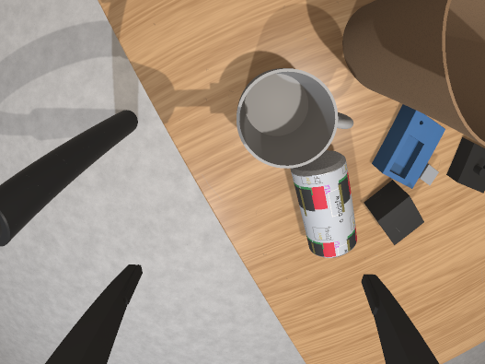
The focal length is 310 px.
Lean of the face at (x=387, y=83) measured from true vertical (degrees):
2
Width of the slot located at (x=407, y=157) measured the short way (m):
0.027
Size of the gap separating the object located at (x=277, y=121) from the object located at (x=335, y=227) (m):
0.023
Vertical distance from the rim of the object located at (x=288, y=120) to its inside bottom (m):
0.089
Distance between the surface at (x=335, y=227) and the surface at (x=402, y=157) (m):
0.130
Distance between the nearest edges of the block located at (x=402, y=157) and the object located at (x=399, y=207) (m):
0.007
